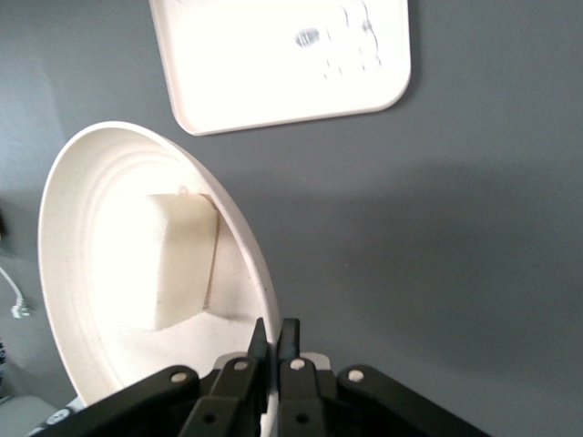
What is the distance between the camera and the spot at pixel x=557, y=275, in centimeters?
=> 30.9
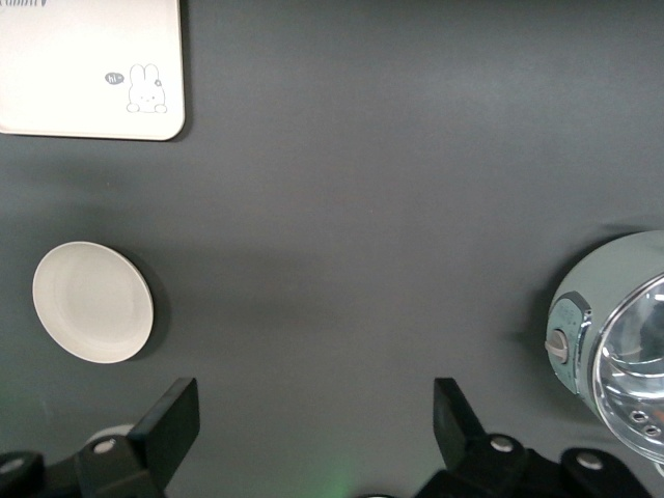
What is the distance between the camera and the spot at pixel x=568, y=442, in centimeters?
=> 59.5
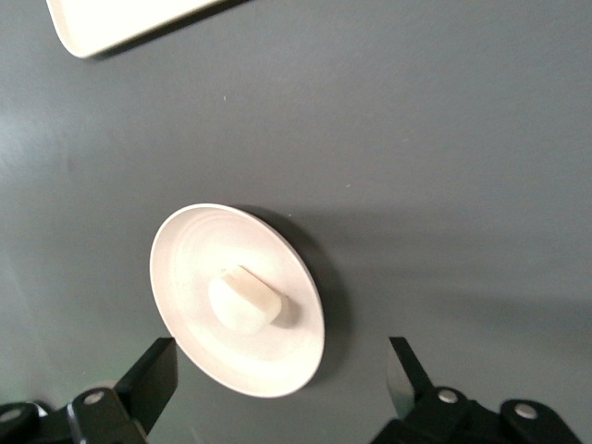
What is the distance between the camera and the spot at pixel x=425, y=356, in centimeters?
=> 28.8
